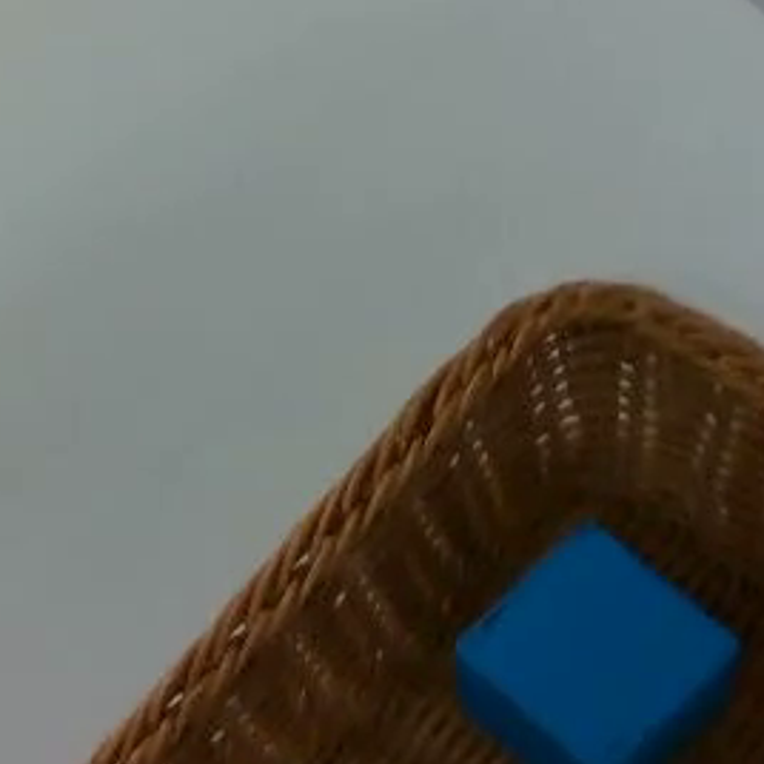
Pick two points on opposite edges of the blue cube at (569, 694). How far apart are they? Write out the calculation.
Physical size ≈ 6.1 cm
Edge pixels: (514, 753), (671, 588)
Apparent size = sqrt((671 - 514)^2 + (753 - 588)^2) = 228 px
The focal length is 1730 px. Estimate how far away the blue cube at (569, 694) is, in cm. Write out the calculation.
Distance = focal length * physical size / apparent size = 1730 * 6.1 / 228 = 46.3 cm
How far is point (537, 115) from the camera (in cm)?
57.6
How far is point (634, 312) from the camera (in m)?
0.464
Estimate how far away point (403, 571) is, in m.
0.471
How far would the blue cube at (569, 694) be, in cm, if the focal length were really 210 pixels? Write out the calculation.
Distance = focal length * physical size / apparent size = 210 * 6.1 / 228 = 5.6 cm
